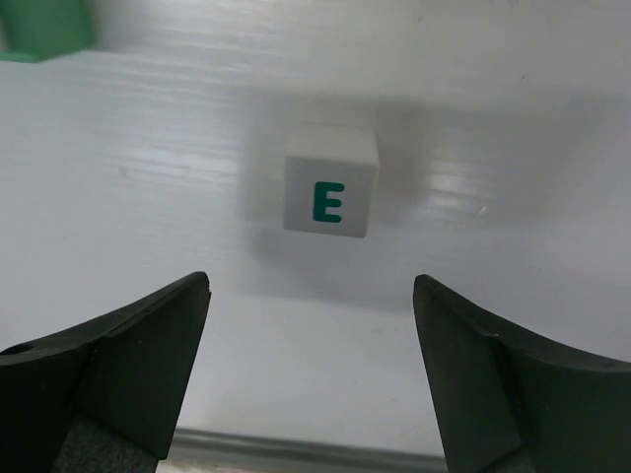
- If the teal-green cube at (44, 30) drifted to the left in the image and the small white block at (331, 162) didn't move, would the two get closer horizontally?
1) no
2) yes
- 1
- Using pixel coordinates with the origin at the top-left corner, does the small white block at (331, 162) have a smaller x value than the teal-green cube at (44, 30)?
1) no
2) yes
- 1
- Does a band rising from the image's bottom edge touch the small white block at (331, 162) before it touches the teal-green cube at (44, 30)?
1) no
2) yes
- 2
